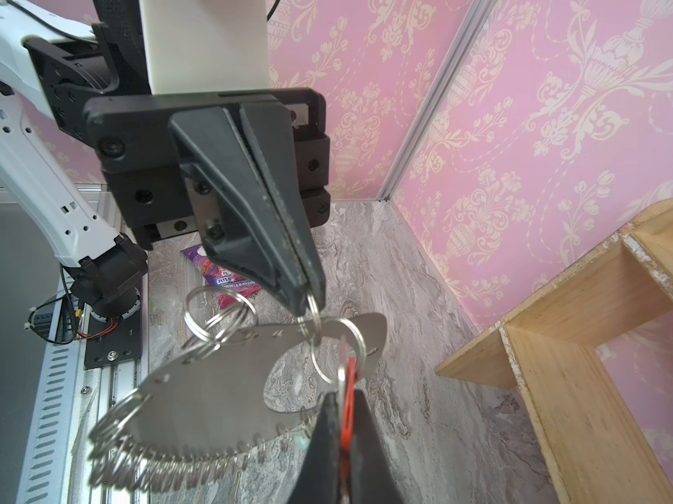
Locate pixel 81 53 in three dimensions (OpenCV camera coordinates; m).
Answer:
(-0.192, -0.141, 0.216)

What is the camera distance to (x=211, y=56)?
10.8 centimetres

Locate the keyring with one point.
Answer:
(214, 337)

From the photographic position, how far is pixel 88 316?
1.595 ft

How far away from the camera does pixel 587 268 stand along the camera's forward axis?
368mm

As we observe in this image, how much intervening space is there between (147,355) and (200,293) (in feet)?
0.429

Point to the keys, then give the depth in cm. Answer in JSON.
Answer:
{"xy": [348, 379], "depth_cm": 9.4}

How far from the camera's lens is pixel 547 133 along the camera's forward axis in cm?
57.8

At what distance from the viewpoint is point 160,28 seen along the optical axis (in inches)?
3.87

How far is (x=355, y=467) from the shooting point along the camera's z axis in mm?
65

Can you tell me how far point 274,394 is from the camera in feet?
1.648

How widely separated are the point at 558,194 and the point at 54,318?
943 mm

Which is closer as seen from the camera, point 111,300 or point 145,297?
point 111,300

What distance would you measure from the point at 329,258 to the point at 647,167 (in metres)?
0.624

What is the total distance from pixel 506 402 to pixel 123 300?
789 millimetres

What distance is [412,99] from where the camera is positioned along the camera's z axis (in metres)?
0.799

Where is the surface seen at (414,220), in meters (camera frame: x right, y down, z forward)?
(0.264, -0.100, 0.944)

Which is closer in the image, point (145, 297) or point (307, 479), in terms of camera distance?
point (307, 479)

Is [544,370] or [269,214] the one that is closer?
[269,214]
